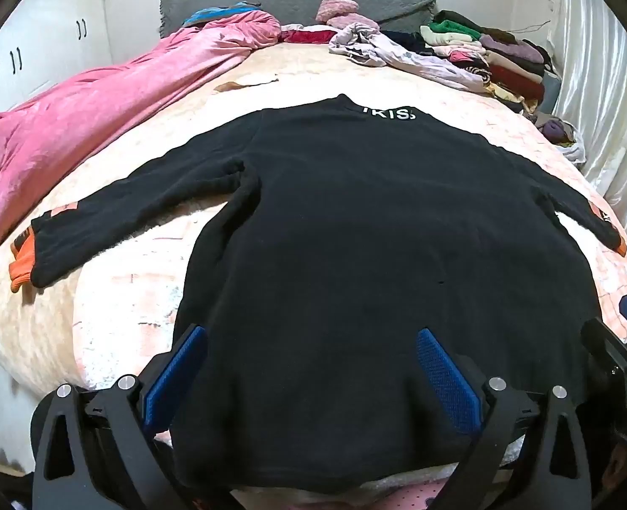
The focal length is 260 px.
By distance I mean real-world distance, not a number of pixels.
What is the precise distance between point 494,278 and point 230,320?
7.98 inches

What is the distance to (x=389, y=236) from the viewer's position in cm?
19.5

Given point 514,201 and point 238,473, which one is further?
point 514,201

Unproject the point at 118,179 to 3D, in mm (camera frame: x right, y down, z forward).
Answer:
(-273, -107, 276)

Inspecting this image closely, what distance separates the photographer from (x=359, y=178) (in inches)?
9.53

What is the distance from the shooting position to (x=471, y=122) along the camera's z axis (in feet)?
1.415

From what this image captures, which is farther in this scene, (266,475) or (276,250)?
(276,250)

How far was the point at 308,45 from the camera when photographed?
1.130m

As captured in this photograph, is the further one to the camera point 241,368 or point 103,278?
point 103,278

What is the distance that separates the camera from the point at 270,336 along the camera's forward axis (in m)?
0.148

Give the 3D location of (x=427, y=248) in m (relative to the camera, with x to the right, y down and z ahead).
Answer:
(0.089, -0.006, 0.189)

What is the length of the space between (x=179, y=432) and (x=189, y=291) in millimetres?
89

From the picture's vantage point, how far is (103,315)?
6.09 inches

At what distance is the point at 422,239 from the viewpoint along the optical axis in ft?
0.637

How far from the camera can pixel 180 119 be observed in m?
0.392

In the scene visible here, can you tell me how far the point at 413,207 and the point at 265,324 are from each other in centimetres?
16.0

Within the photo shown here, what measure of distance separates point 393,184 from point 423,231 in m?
0.067
